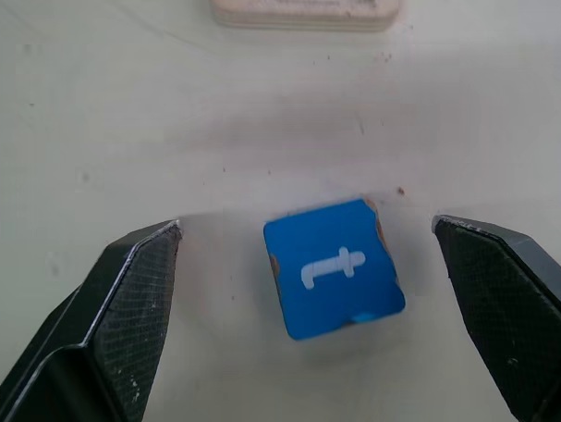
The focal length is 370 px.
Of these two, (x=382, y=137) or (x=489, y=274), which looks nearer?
(x=489, y=274)

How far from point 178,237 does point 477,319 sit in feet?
0.253

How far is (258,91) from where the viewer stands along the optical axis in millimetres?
111

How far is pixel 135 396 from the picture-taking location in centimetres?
6.8

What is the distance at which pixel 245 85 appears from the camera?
111 mm

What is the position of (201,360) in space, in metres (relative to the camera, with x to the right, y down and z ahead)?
(-0.021, 0.039, 0.095)

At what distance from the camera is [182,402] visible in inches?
3.62

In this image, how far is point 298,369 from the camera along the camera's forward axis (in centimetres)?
9.7

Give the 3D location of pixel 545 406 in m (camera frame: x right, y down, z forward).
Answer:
(0.046, 0.034, 0.064)

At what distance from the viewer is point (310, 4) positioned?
0.112m

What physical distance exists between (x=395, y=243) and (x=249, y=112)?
0.058m

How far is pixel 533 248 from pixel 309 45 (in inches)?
3.27

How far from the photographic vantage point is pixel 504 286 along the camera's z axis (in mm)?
74

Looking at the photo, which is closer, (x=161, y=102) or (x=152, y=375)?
(x=152, y=375)

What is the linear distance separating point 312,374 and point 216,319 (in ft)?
0.096

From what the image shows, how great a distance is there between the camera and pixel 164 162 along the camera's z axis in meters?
0.106

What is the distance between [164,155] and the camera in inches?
4.19

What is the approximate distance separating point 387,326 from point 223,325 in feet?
0.146

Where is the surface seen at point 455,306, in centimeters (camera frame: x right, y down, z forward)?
(4.7, 2.6, 9.9)

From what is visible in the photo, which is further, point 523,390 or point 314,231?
point 314,231

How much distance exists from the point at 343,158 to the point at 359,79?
0.027 meters
